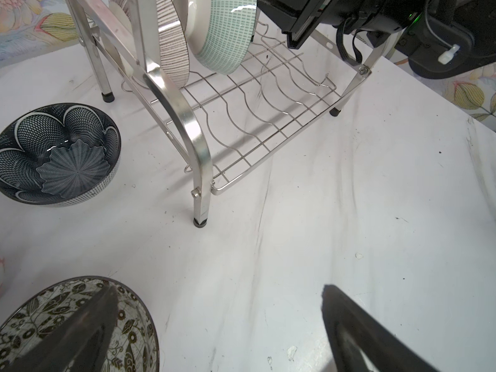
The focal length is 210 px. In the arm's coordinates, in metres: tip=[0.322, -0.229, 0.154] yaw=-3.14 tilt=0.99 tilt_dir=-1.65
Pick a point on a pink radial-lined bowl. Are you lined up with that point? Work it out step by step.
Pink radial-lined bowl: pixel (173, 44)
Where the gripper would land if lowered vertically: (200, 305)
Gap right in the picture ≈ -0.042 m
Gap up in the picture ≈ 0.212 m
Picture right, in the arm's axes = (cos(yaw), sin(yaw)) = (cos(-3.14), sin(-3.14)) = (-1.000, -0.002)
Picture up, in the arm's axes = (-sin(yaw), cos(yaw)) = (0.002, -1.000)
Move = gap right × picture right + gap up × picture up = -0.042 × (-1.000, -0.002) + 0.212 × (0.002, -1.000) = (0.042, -0.212) m
Target = tip + move = (0.322, -0.229) + (0.042, -0.212) = (0.364, -0.441) m
Distance to move = √(0.042² + (-0.212)²) = 0.216 m
Lined up (within 0.02 m)? 0.216 ≥ 0.02, so no
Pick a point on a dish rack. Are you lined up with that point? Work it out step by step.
Dish rack: pixel (179, 109)
Where the gripper would land if lowered vertically: (200, 305)
Gap right in the picture ≈ -0.025 m
Gap up in the picture ≈ 0.103 m
Picture right, in the arm's axes = (cos(yaw), sin(yaw)) = (cos(-3.14), sin(-3.14)) = (-1.000, -0.002)
Picture up, in the arm's axes = (-sin(yaw), cos(yaw)) = (0.002, -1.000)
Move = gap right × picture right + gap up × picture up = -0.025 × (-1.000, -0.002) + 0.103 × (0.002, -1.000) = (0.025, -0.103) m
Target = tip + move = (0.322, -0.229) + (0.025, -0.103) = (0.347, -0.332) m
Distance to move = √(0.025² + (-0.103)²) = 0.106 m
Lined up (within 0.02 m)? 0.106 ≥ 0.02, so no
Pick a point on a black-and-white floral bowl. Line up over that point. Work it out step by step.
Black-and-white floral bowl: pixel (137, 334)
Where the gripper would land if lowered vertically: (200, 305)
Gap right in the picture ≈ -0.056 m
Gap up in the picture ≈ -0.021 m
Picture right, in the arm's axes = (cos(yaw), sin(yaw)) = (cos(-3.14), sin(-3.14)) = (-1.000, -0.002)
Picture up, in the arm's axes = (-sin(yaw), cos(yaw)) = (0.002, -1.000)
Move = gap right × picture right + gap up × picture up = -0.056 × (-1.000, -0.002) + (-0.021) × (0.002, -1.000) = (0.056, 0.021) m
Target = tip + move = (0.322, -0.229) + (0.056, 0.021) = (0.378, -0.208) m
Distance to move = √(0.056² + 0.021²) = 0.060 m
Lined up before moving (within 0.02 m)? 0.060 ≥ 0.02, so no
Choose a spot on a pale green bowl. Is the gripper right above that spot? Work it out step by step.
Pale green bowl: pixel (225, 37)
Where the gripper would land if lowered vertically: (200, 305)
Gap right in the picture ≈ 0.010 m
Gap up in the picture ≈ 0.221 m
Picture right, in the arm's axes = (cos(yaw), sin(yaw)) = (cos(-3.14), sin(-3.14)) = (-1.000, -0.002)
Picture up, in the arm's axes = (-sin(yaw), cos(yaw)) = (0.002, -1.000)
Move = gap right × picture right + gap up × picture up = 0.010 × (-1.000, -0.002) + 0.221 × (0.002, -1.000) = (-0.010, -0.221) m
Target = tip + move = (0.322, -0.229) + (-0.010, -0.221) = (0.312, -0.450) m
Distance to move = √((-0.010)² + (-0.221)²) = 0.221 m
Lined up (within 0.02 m)? 0.221 ≥ 0.02, so no
